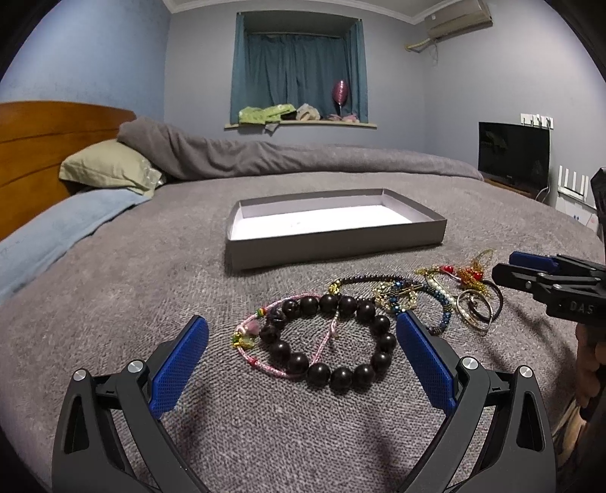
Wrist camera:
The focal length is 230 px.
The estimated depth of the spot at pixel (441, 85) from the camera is 176.5 cm.
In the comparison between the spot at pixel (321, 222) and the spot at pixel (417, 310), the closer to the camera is the spot at pixel (417, 310).
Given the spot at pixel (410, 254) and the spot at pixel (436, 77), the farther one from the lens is the spot at pixel (436, 77).
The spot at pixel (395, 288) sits 18.5 cm from the camera.
